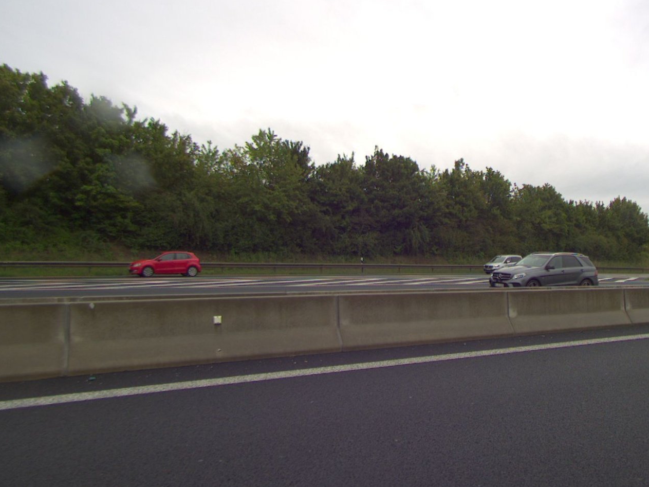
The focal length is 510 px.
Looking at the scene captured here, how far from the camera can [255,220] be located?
41265 mm

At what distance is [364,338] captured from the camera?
7.77 m

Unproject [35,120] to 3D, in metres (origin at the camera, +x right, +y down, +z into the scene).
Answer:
(-18.99, -7.85, 36.03)

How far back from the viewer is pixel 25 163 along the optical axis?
1350 inches

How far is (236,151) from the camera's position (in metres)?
46.7

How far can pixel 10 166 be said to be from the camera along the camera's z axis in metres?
33.9

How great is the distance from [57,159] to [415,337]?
33595 millimetres

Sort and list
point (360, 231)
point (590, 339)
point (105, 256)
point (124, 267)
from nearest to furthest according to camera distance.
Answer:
1. point (590, 339)
2. point (124, 267)
3. point (105, 256)
4. point (360, 231)

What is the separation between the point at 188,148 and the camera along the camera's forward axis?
44.0 meters

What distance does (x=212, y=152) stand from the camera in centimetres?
4363

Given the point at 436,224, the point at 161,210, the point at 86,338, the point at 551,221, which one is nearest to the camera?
the point at 86,338

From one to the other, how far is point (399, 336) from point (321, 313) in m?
1.35

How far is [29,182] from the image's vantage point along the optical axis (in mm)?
40584

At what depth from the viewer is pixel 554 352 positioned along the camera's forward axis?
7.40 m

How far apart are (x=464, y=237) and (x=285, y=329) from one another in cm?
5063

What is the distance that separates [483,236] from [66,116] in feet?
136

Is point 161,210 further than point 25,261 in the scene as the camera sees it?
Yes

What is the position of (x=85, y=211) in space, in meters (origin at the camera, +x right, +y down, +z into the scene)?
(-16.00, -2.08, 36.28)

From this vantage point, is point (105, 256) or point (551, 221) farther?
point (551, 221)

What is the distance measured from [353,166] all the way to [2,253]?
95.5 feet

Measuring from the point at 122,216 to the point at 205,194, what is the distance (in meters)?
5.97

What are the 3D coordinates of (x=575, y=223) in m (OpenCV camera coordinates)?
(38.39, -2.90, 73.83)

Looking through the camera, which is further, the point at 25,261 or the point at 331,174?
the point at 331,174
